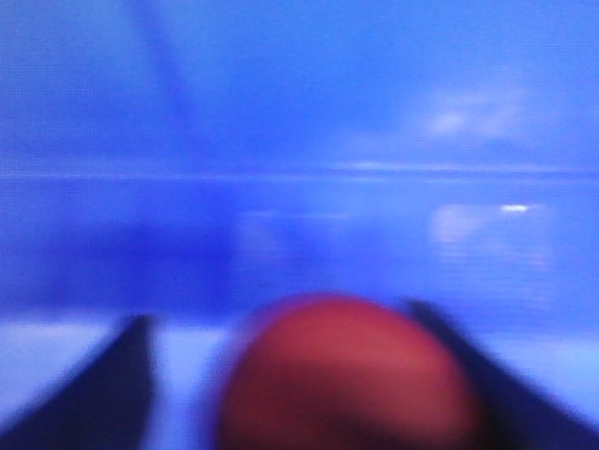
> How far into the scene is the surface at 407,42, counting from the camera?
9.6 centimetres.
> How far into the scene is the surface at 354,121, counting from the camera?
12.0 centimetres.
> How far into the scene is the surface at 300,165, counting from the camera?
14.2 centimetres.
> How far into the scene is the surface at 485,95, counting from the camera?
11.1 centimetres.
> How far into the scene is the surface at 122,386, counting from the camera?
10.0 centimetres.
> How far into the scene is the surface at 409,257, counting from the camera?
16.0 centimetres.
